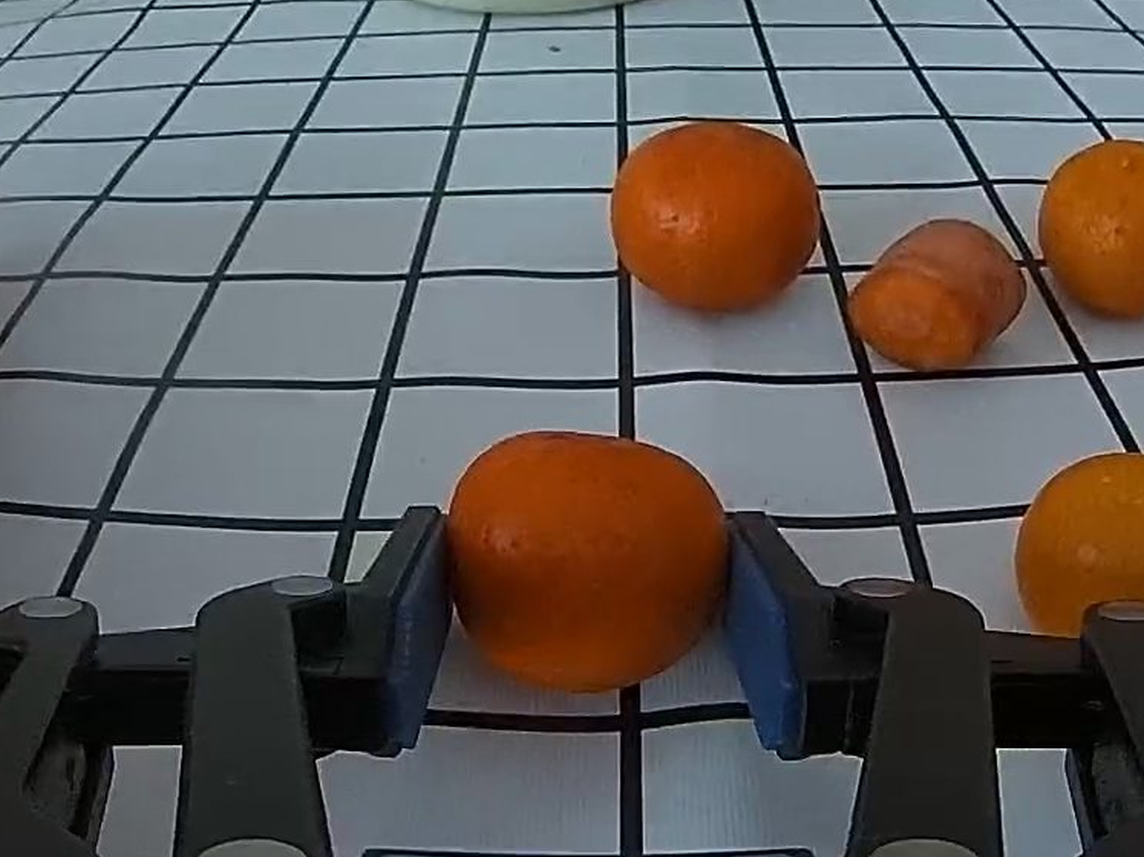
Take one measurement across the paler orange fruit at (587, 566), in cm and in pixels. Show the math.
Actual size ≈ 3.2 cm
Edges: (587, 435), (587, 690)
Apparent size = 690 − 435 = 255 px
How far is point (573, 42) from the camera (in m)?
0.376
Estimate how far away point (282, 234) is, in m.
0.272
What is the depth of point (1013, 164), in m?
0.295
